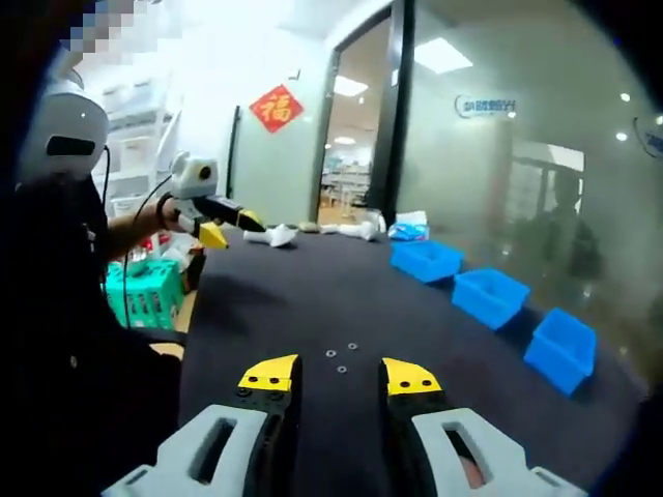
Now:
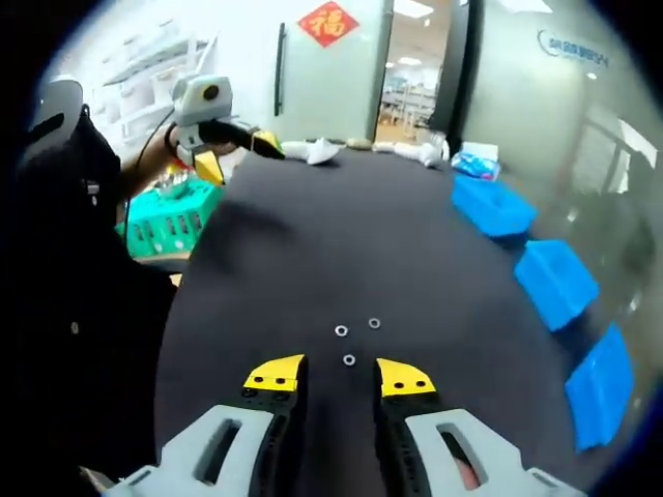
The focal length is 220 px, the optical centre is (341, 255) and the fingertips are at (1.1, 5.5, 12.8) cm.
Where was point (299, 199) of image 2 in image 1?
[273, 273]
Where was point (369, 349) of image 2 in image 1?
[354, 363]
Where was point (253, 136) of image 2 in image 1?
[239, 213]
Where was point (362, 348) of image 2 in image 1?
[348, 364]
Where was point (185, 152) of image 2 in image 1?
[188, 221]
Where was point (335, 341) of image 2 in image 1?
[326, 360]
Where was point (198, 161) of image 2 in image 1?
[204, 228]
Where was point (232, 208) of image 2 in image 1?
[222, 279]
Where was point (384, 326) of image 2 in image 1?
[362, 347]
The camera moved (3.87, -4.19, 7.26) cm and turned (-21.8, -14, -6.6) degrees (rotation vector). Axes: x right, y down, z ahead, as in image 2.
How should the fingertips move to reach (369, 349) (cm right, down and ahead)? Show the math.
Match in image 1: (354, 363)
Lens distortion: small
Without the rotation = (354, 363) rotated by (21.8, 14, 6.6) degrees = (399, 277)
Shift in y = 277 − 349 = -72 px
Pixels from centre = 277 − 255 = 22 px
Depth = (focal length × move down − pixels from centre × move ahead) ÷ shift = (220 × (-4.19) − 22 × 7.26) ÷ (-72) = (-921.8 − 159.72) ÷ (-72) = -1081.52 ÷ (-72) = 15.0 cm
Right of the camera ≈ 2.0 cm
Down from the camera ≈ 6.9 cm
From the fingertips = (right, down, depth) − fingertips = (2.0, 6.9, 15.0) − (1.1, 5.5, 12.8) = (0.9, 1.4, 2.2) cm
Between the fingers? no
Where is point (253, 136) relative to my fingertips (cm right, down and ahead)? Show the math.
Match in image 1: (239, 213)
Lens distortion: too large to triangulate
Depth ≈ 22.2 cm
Right of the camera ≈ -10.7 cm
Down from the camera ≈ -14.5 cm
From the fingertips = (right, down, depth) − fingertips = (-10.7, -14.5, 22.2) − (1.1, 5.5, 12.8) = (-11.8, -20.0, 9.4) cm
Between the fingers? no
